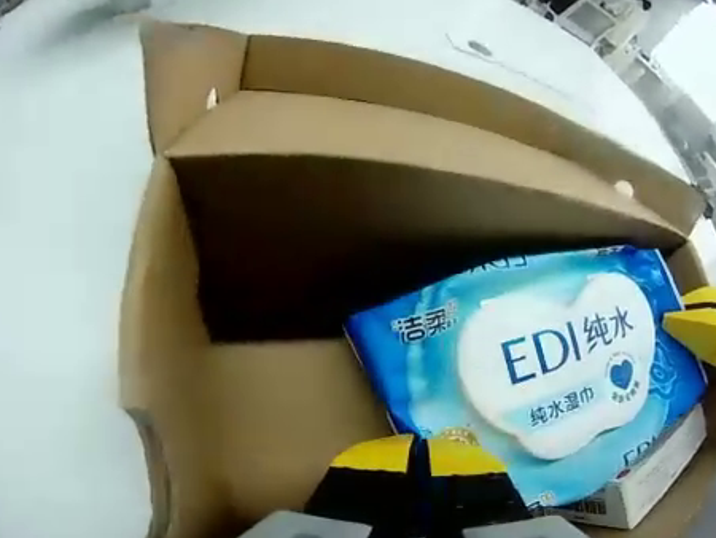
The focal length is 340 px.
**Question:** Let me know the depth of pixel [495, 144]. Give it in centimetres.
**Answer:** I'd say 19.5 centimetres.

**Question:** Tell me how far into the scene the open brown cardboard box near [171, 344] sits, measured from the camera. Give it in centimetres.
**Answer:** Around 7.9 centimetres.

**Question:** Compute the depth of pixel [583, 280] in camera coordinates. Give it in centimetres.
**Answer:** 12.9 centimetres.

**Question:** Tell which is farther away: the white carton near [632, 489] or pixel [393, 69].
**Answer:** Pixel [393, 69] is the more distant one.

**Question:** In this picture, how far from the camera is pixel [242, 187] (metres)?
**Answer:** Somewhere near 0.089 metres.

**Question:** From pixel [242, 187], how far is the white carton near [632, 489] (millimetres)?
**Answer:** Close to 191 millimetres.

